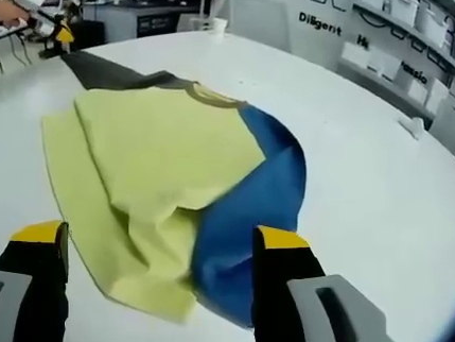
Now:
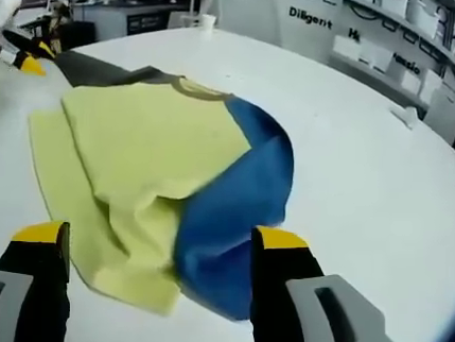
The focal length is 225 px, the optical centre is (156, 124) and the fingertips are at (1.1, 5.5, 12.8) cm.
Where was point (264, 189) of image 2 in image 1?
[278, 200]
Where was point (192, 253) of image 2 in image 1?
[210, 264]
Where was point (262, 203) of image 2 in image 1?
[276, 213]
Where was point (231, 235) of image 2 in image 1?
[246, 245]
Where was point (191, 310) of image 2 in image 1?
[206, 319]
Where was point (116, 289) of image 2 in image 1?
[133, 298]
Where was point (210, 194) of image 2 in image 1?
[226, 205]
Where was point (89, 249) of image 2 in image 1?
[105, 256]
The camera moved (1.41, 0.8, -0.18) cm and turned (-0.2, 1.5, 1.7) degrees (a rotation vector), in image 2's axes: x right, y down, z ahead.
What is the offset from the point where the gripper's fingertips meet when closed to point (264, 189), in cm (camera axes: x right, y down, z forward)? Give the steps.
In image 1: (278, 200)
Lens distortion: too large to triangulate
Depth ~ 21.6 cm
Right of the camera ~ 11.7 cm
Down from the camera ~ 7.1 cm
From the fingertips = (right, down, depth) - fingertips = (11.7, 7.1, 21.6) - (1.1, 5.5, 12.8) = (10.6, 1.6, 8.8) cm
Between the fingers? no
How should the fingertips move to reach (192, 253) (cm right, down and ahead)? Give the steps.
In image 1: (210, 264)
Lens distortion: too large to triangulate
Depth ~ 16.6 cm
Right of the camera ~ 3.1 cm
Down from the camera ~ 10.9 cm
From the fingertips = (right, down, depth) - fingertips = (3.1, 10.9, 16.6) - (1.1, 5.5, 12.8) = (2.0, 5.4, 3.8) cm
Between the fingers? no
